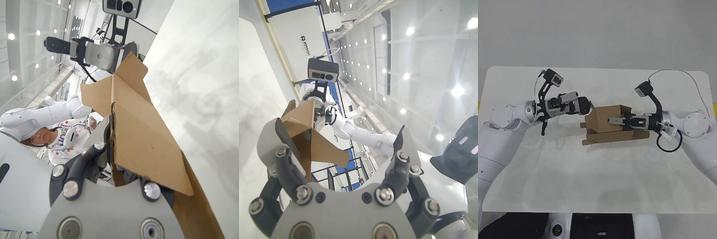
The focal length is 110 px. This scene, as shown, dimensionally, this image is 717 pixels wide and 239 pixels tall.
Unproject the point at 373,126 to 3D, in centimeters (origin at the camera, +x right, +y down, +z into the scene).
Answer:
(83.2, 40.1, 621.9)

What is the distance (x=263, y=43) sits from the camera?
1570 mm

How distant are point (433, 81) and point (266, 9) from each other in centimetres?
459.7

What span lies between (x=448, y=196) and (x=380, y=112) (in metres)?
5.885

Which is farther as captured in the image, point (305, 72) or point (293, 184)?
point (305, 72)

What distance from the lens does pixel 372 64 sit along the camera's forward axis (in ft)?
18.593

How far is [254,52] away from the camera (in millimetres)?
346

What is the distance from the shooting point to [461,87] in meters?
3.035

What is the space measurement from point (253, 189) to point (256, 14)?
9.217 ft

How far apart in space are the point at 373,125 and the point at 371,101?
1438 mm

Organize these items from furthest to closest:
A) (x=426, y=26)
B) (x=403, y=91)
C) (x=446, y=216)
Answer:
(x=403, y=91) → (x=426, y=26) → (x=446, y=216)

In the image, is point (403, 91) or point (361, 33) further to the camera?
point (361, 33)

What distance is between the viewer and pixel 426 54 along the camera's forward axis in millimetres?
3474

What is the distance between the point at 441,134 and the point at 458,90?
1.453 m

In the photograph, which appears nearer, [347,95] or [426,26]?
[426,26]

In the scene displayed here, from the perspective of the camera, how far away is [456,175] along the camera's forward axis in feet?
1.322

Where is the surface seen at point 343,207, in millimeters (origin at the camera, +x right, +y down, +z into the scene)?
(-7, 43, 50)

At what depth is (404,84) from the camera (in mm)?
4426

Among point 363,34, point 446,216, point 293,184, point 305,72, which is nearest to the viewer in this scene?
point 293,184

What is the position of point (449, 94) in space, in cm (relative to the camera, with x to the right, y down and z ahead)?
(264.9, -71.8, 335.2)

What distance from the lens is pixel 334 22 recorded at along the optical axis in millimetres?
4147

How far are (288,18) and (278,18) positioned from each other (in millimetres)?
216

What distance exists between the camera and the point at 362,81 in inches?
266.68
